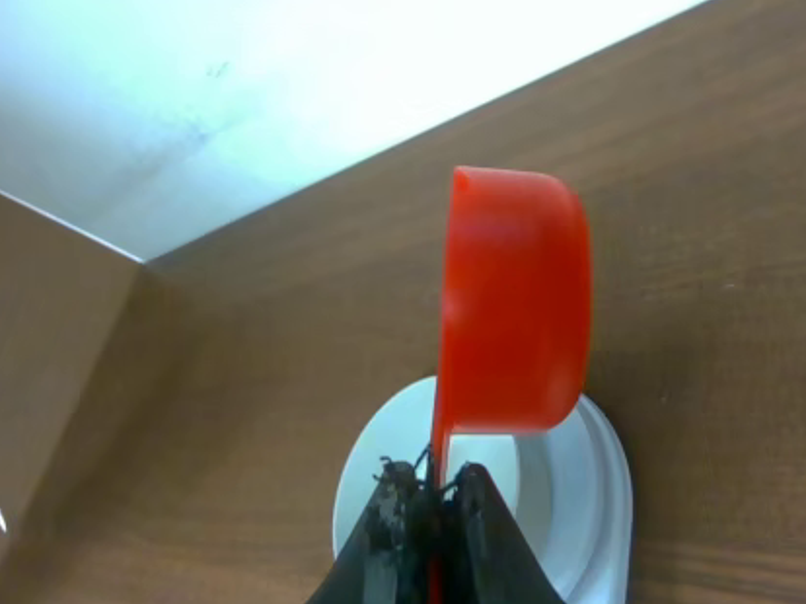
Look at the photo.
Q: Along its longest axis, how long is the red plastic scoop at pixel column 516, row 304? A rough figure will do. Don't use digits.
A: two inches
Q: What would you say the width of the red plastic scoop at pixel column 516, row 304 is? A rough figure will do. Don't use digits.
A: one inch
